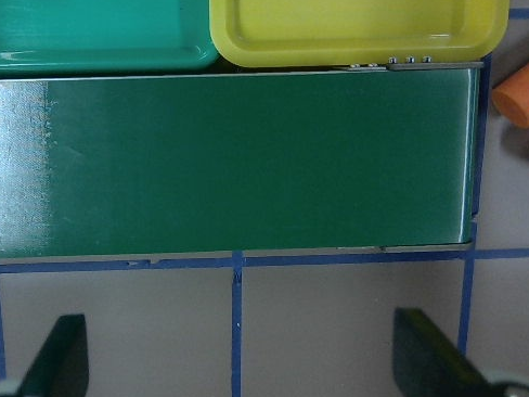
Operator: How far does the camera sit from the green tray at (114, 8)?
(a) 312 mm (b) 682 mm (c) 211 mm (d) 462 mm
Robot: d
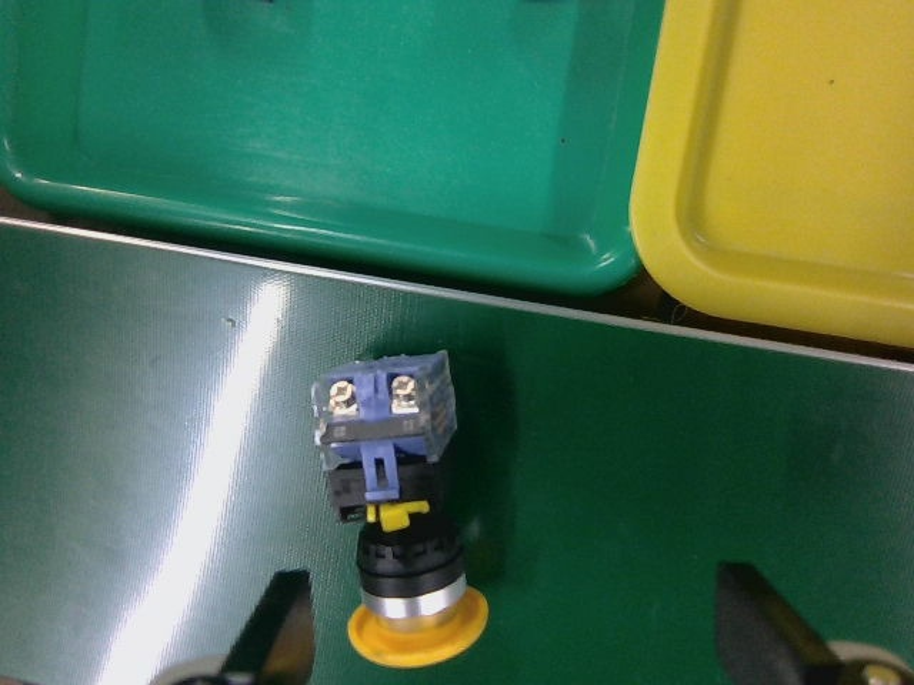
Operator: How far does the camera sit from the green tray at (454, 139)?
(a) 88 mm (b) 423 mm (c) 148 mm (d) 250 mm
Robot: d
